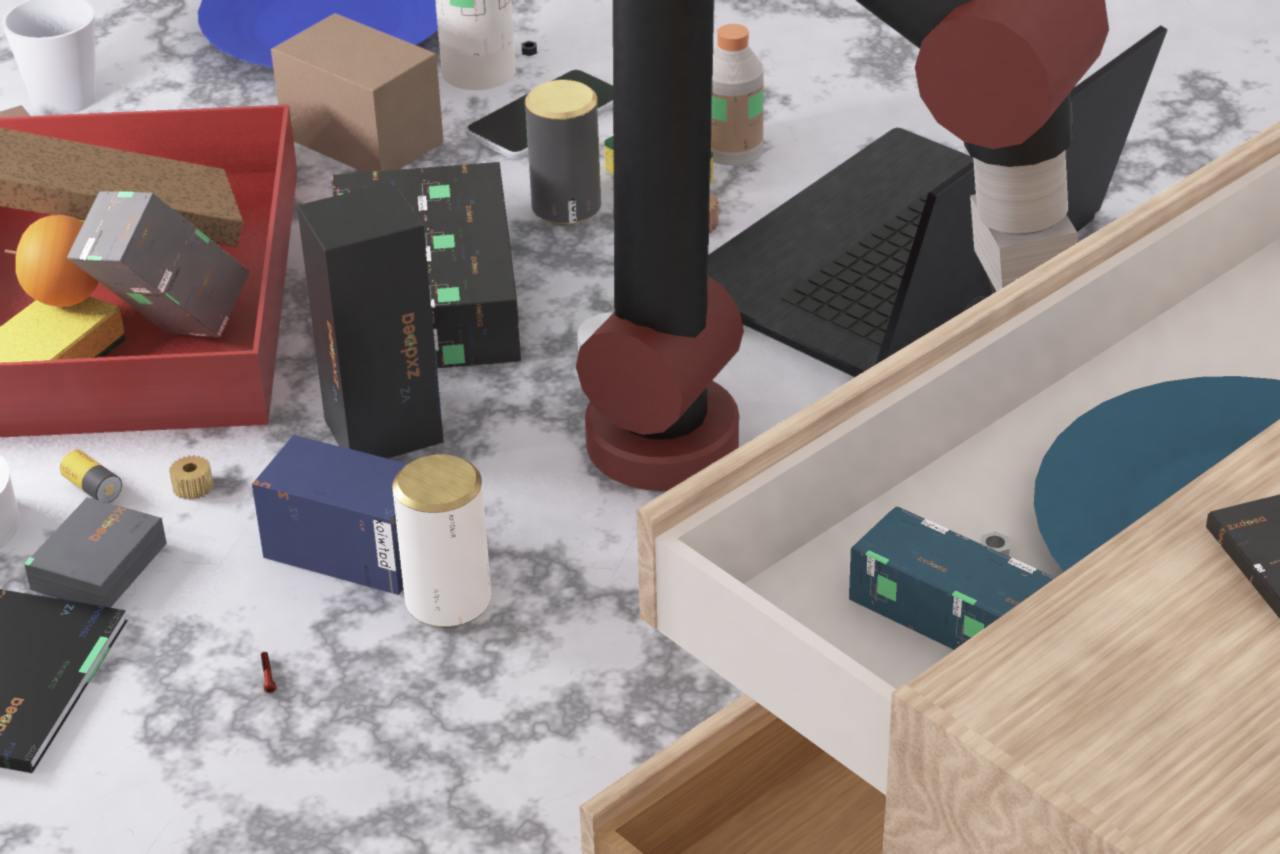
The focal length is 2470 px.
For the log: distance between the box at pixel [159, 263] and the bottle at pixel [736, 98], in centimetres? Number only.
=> 59
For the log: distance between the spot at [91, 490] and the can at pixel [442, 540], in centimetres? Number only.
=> 34
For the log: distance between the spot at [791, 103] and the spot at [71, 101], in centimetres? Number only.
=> 72
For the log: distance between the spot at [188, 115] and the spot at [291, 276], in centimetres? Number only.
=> 21
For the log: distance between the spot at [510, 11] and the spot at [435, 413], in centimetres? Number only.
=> 61
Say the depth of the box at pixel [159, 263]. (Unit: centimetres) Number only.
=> 208
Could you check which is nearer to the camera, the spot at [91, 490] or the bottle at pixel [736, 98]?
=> spot at [91, 490]
